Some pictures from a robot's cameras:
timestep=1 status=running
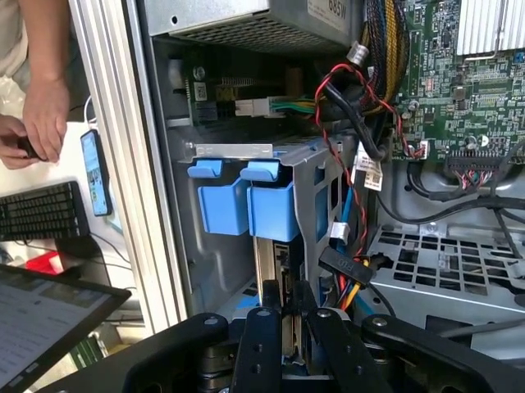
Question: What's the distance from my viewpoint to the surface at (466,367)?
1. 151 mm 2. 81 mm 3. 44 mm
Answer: 2

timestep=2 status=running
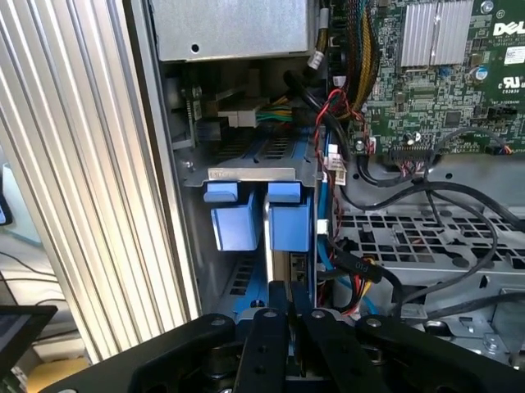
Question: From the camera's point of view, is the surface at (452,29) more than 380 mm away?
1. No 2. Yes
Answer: 1

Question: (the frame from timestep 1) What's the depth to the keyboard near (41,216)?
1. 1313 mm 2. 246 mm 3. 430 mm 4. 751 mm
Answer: 4

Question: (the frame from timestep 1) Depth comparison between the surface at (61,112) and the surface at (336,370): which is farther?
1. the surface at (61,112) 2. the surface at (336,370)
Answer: 1

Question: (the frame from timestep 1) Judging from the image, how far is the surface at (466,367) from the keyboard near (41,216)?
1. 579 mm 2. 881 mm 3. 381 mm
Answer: 2

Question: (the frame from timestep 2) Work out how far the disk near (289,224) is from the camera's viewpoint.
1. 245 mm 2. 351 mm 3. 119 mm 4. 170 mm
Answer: 4

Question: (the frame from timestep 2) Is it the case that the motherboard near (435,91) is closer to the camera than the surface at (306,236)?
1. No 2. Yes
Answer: 1

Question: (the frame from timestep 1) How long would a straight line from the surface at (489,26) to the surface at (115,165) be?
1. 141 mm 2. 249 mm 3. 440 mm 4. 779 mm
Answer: 3

